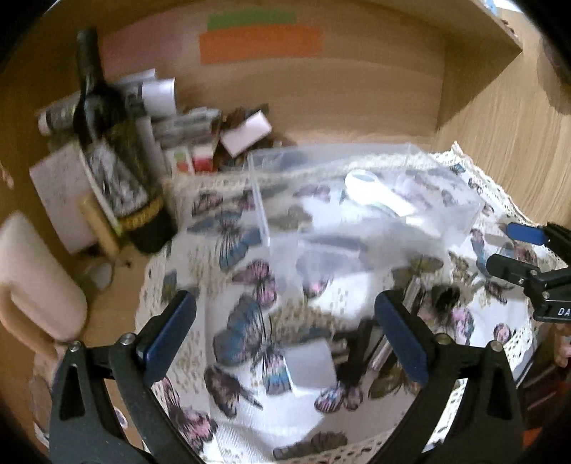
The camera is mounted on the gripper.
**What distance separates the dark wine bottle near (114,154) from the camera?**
About 15.4 centimeters.

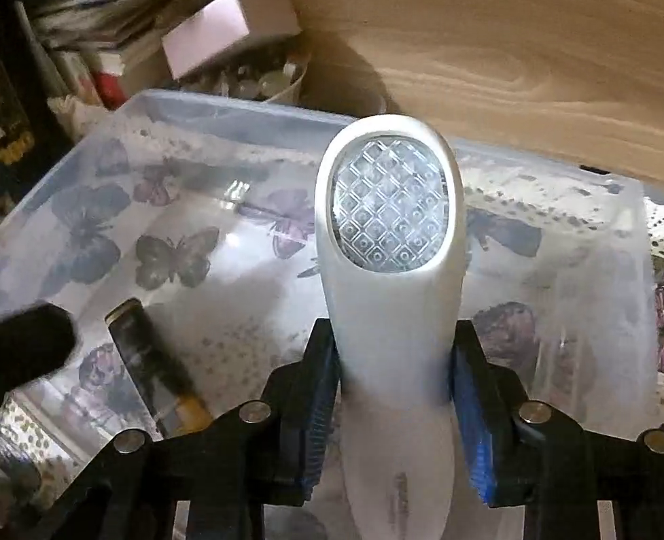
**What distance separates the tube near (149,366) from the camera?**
About 17.1 centimeters.

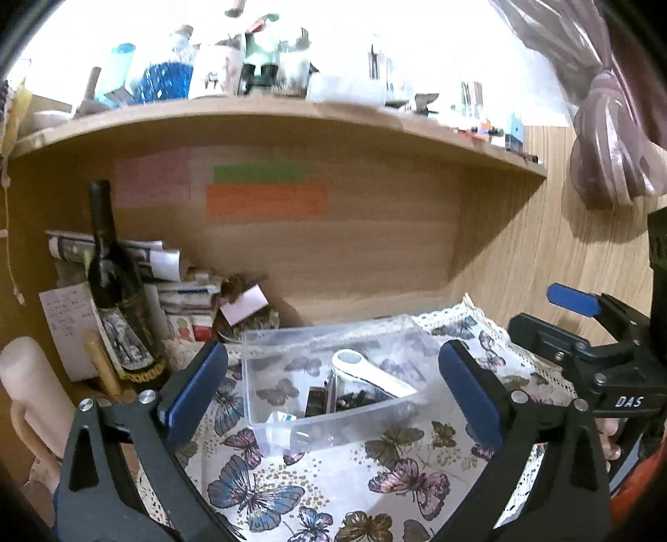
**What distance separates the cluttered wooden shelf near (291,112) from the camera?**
About 17.7 centimeters.

